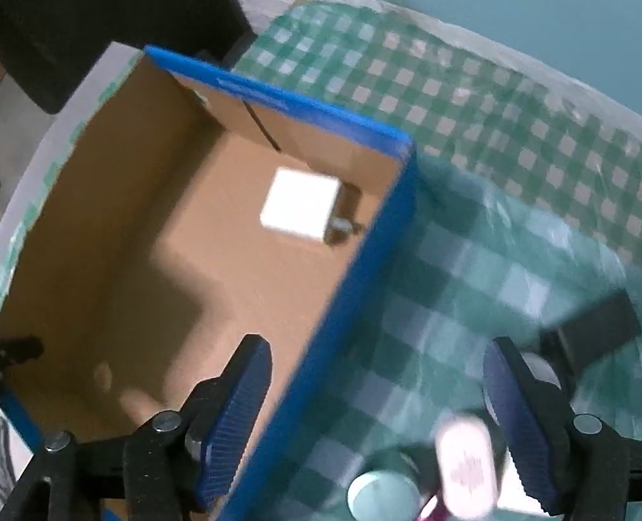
Operator: Range to the cloth located at (524, 187) (cm)? Round it. Write numbers in words.
Robot: sixty centimetres
Operator: closer to camera: the spot at pixel (618, 180) or the spot at pixel (408, 19)?
Robot: the spot at pixel (618, 180)
Operator: What's the straight distance from the spot at pixel (279, 5) over to the cloth located at (524, 187) (cm)? Round it. Write numbers in words.
Robot: seventy-seven centimetres
Operator: Work out how far the spot at pixel (263, 252) is from the camera's viewpoint. Use cm. Round it. Write numbers in words.
Robot: thirty-one centimetres
Operator: Range to the spot at pixel (50, 137) (cm)? Round it. Write numbers in words.
Robot: forty-two centimetres
Operator: How far is the spot at pixel (263, 252) to the spot at pixel (50, 137) (cm)? Round it. Write numbers in words.
Robot: thirty-seven centimetres
Operator: distance from camera to the spot at pixel (532, 14) (cm)? Round it. Write numbers in words.
Robot: fifty centimetres
Operator: distance from camera to the spot at pixel (279, 5) (cm)? Round it. Write numbers in words.
Robot: eighty-nine centimetres
